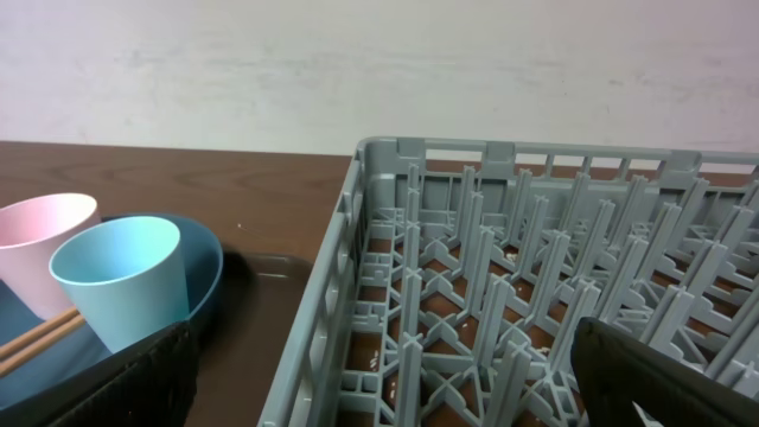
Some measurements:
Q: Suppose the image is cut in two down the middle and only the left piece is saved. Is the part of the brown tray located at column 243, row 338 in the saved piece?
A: Yes.
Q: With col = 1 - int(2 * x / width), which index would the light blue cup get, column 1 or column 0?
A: Column 1.
